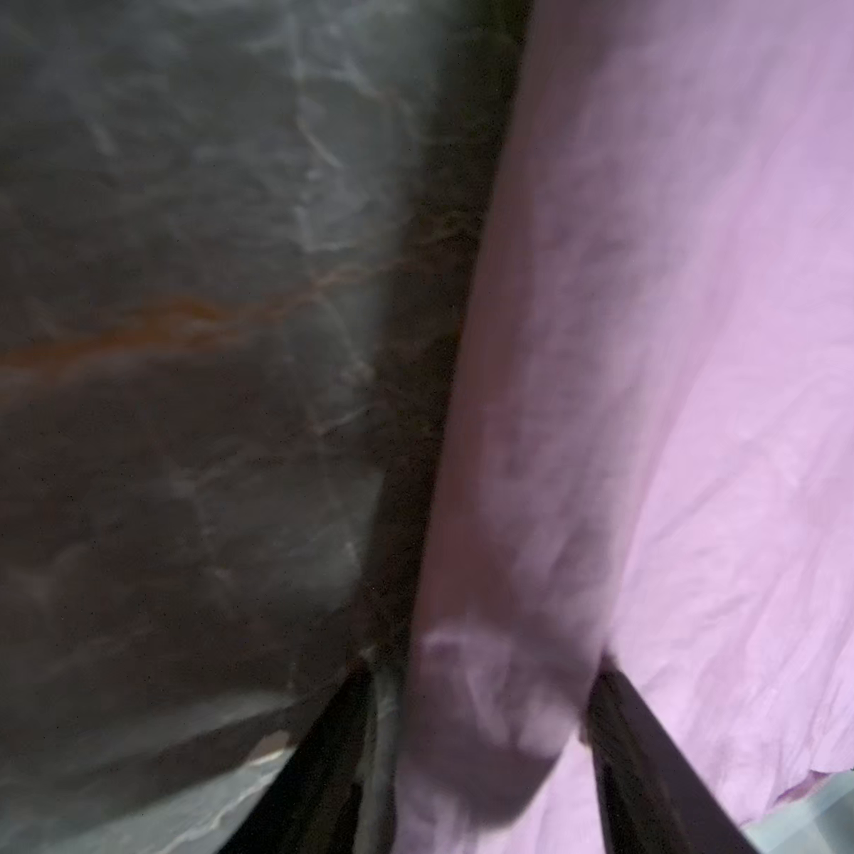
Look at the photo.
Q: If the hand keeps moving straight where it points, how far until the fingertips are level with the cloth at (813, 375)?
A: 1.5 centimeters.
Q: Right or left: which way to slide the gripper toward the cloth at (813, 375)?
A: Right.
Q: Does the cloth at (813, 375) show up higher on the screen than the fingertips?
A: Yes.
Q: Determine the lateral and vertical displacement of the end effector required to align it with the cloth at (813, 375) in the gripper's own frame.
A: Right by 5.7 centimeters, up by 5.8 centimeters.
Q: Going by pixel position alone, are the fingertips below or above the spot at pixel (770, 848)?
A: Above.
